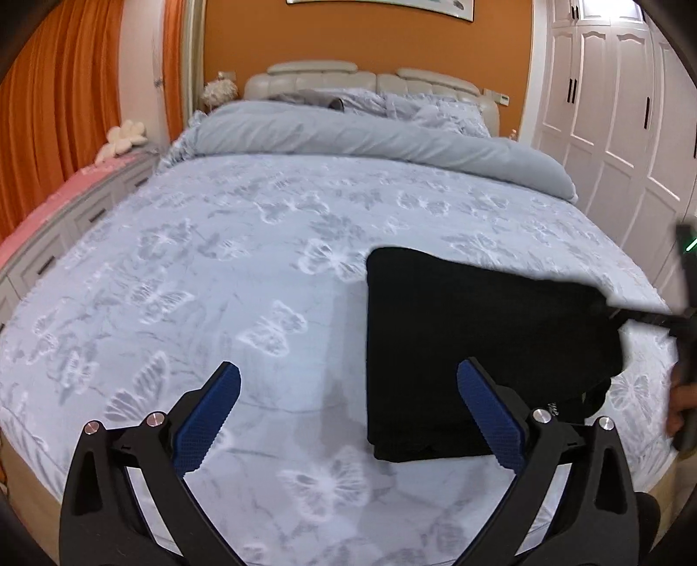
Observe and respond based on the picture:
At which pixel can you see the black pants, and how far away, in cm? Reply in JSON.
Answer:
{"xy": [475, 348], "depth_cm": 24.1}

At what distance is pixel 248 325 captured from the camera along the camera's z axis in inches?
11.58

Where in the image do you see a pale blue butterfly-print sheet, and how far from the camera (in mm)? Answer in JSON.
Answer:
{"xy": [218, 270], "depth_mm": 366}

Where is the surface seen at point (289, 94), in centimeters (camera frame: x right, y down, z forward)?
(-29.6, -97.6, 111.4)

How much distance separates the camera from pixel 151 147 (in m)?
1.423

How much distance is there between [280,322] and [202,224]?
0.313 metres

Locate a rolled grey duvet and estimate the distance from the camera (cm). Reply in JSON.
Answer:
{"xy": [370, 139], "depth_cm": 87.1}

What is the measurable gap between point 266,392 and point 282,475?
3.26 inches

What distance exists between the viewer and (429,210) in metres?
0.561

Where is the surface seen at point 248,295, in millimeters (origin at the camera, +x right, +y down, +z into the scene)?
(-128, 16, 330)

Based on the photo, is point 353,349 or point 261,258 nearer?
point 353,349

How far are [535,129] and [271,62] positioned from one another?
227.5 centimetres

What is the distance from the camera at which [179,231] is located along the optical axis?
1.466 feet

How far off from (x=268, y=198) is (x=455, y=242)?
407mm

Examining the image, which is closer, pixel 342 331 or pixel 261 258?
pixel 342 331

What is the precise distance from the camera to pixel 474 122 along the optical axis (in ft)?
3.999

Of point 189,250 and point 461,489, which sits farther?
point 189,250

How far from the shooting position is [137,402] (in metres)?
0.195

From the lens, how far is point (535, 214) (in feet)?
2.112

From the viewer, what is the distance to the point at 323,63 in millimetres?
1401
